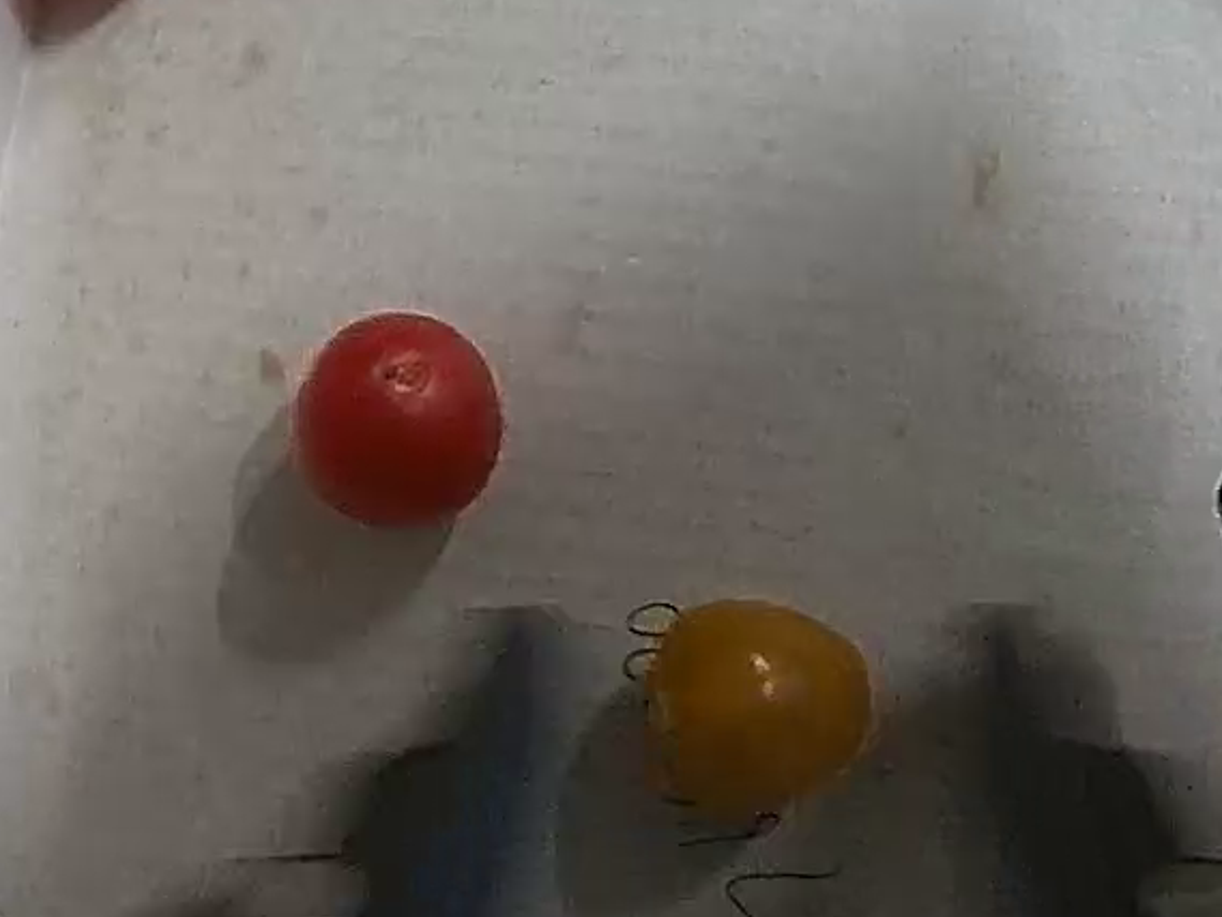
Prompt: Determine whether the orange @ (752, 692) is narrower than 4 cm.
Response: Yes

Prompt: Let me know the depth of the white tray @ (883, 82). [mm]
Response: It's about 138 mm away.

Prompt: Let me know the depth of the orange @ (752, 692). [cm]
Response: Approximately 11 cm.

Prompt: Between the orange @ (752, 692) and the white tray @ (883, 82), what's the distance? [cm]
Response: It comes to 6 cm.

